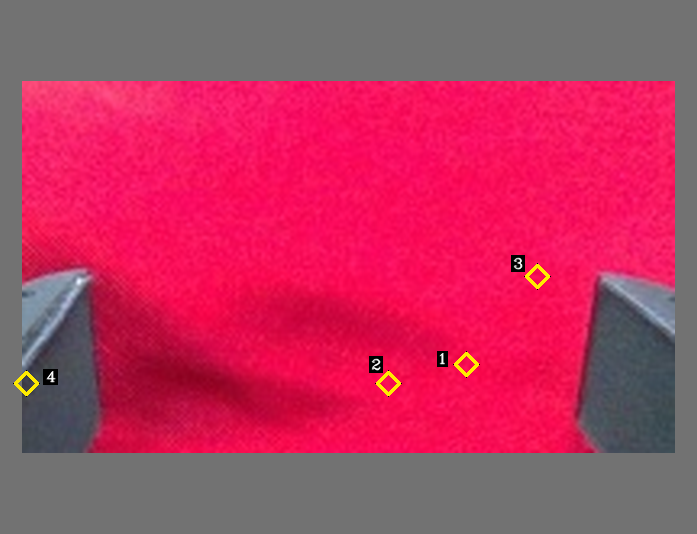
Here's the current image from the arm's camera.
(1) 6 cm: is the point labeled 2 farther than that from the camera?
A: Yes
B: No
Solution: A
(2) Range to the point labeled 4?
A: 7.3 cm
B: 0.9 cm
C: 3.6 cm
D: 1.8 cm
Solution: A
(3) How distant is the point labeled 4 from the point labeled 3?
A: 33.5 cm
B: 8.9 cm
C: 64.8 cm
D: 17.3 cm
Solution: B
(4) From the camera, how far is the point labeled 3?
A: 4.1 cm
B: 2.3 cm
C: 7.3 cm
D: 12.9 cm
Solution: D
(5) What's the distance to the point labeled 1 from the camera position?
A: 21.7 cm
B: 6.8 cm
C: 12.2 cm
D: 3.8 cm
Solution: C
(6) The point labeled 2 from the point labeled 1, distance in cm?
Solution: 1.4 cm
